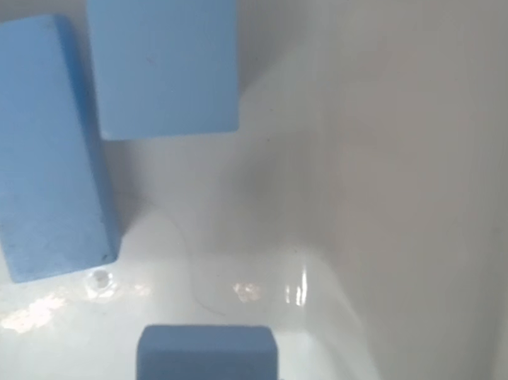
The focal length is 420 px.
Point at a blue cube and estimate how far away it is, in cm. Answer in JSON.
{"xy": [162, 25], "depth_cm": 8.5}
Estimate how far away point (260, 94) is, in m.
0.12
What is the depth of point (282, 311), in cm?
13.6
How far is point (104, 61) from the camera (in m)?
0.09
